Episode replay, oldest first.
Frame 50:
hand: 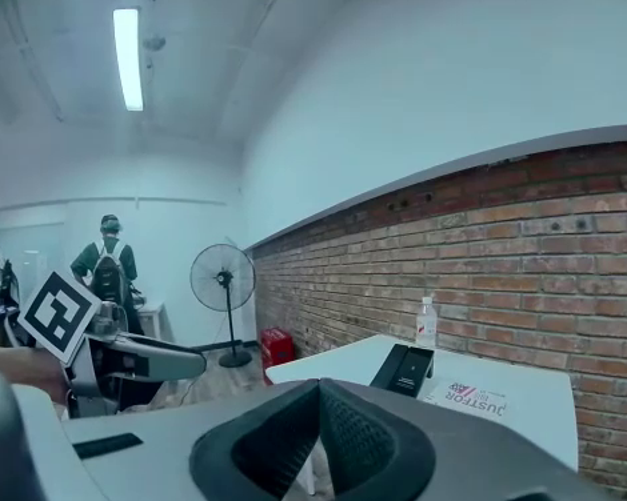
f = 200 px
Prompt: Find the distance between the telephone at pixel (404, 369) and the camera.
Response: 0.44 m

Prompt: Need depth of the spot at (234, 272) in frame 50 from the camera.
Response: 2.48 m

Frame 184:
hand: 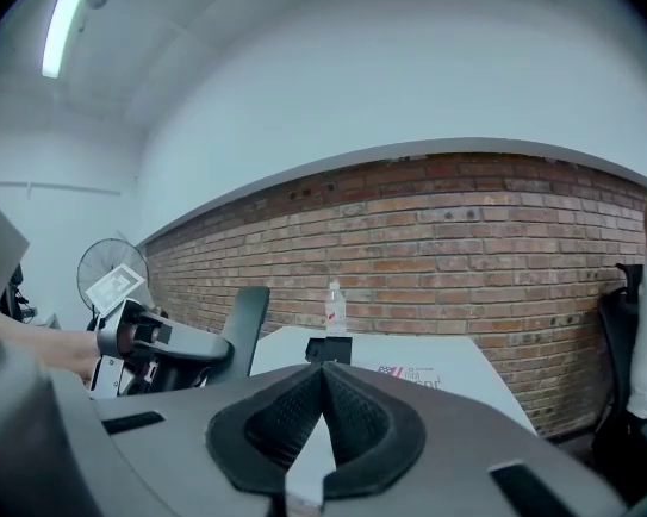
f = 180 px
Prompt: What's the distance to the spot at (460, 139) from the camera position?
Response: 0.46 m

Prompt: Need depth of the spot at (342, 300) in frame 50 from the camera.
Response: 1.23 m

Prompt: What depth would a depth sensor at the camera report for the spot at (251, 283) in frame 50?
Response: 2.62 m

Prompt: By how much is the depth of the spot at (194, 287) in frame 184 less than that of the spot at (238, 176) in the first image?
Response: 1.84 m

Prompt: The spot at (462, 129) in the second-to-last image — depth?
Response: 0.54 m

